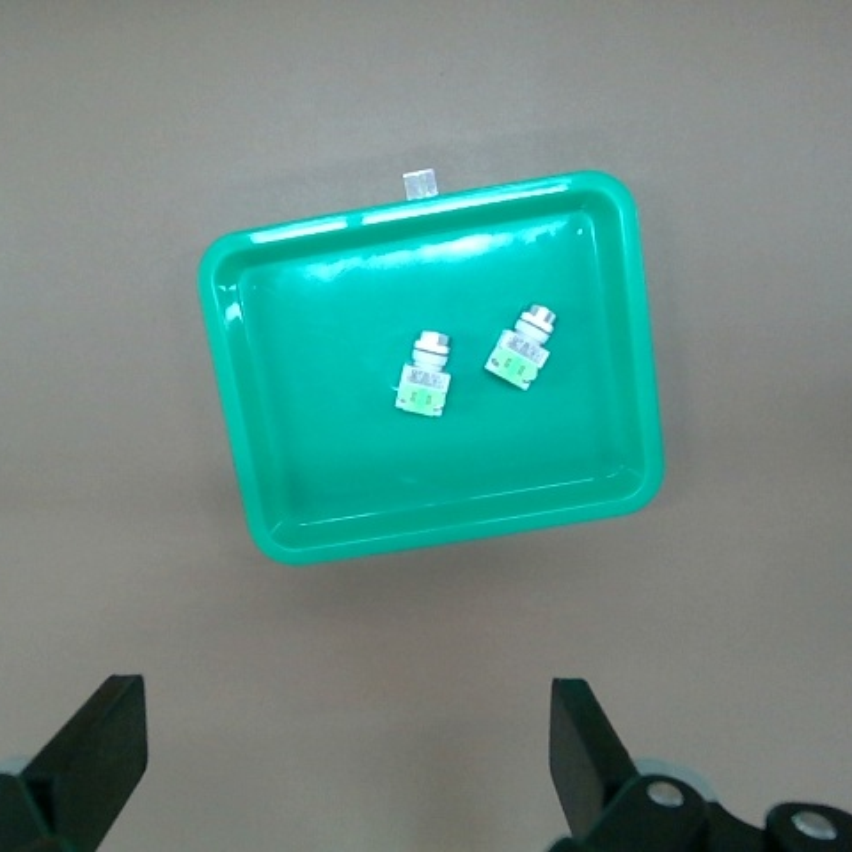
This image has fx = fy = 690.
Input: How far laterally do the gripper fingers have to travel to be aligned with the green tray seen at (320,306)?
Output: 4.9 centimeters left.
Input: Given the gripper's current pointing direction, how far ahead of the fingertips is the green tray seen at (320,306)?
Output: ~39.6 centimeters.
